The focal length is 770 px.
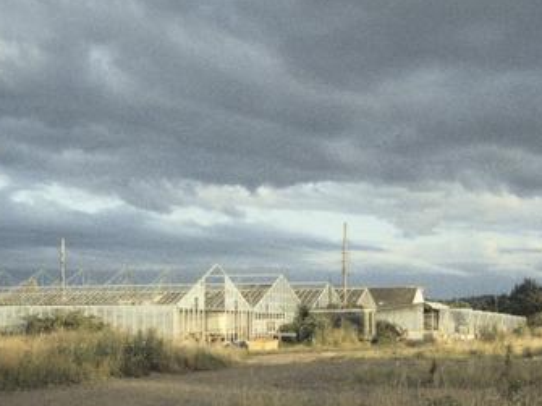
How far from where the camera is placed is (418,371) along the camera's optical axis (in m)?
21.2

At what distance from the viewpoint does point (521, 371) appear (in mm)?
19483

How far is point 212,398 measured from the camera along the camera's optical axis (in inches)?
573

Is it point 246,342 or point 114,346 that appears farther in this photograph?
point 246,342

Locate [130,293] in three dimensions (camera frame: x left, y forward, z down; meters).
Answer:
(7.45, 41.72, 4.89)

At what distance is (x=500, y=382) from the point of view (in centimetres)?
1700

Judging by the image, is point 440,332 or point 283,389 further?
point 440,332

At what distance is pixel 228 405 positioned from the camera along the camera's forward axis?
474 inches

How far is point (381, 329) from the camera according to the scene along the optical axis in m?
50.9

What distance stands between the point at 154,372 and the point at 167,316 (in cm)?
1634

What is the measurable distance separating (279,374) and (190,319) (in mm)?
18772

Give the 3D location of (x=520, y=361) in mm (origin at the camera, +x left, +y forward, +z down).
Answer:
(-8062, 23962, 5133)

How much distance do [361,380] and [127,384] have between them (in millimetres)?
5849

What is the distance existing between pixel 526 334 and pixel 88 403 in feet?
118

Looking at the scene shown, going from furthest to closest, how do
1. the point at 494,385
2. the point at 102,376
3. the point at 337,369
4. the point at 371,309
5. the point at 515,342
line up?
the point at 371,309
the point at 515,342
the point at 337,369
the point at 102,376
the point at 494,385

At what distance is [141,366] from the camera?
2249 cm

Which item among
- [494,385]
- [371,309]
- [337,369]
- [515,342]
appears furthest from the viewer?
[371,309]

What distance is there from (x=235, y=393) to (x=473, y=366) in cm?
913

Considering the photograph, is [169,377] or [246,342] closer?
[169,377]

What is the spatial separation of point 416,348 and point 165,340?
1545cm

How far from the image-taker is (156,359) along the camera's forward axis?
2350cm

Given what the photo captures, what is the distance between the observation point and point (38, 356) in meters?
19.4

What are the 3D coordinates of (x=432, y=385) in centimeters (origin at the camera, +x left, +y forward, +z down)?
(-364, 1681, 412)
